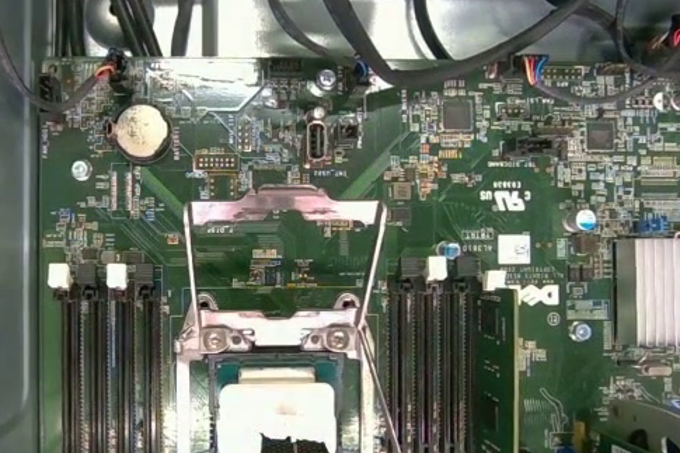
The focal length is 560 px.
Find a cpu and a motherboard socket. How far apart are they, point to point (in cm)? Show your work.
Cpu: pixel (286, 418), depth ≈ 20.3 cm
Motherboard socket: pixel (196, 427), depth ≈ 21.3 cm
Difference across the image ≈ 3.4 cm
Depth difference = 21.3 − 20.3 = 1.0 cm
Total distance = √(difference across the image² + depth difference²) = √(3.4² + 1.0²) = 3.5 cm
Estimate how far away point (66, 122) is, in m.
0.216
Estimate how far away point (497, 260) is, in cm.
22.1
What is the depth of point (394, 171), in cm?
22.0
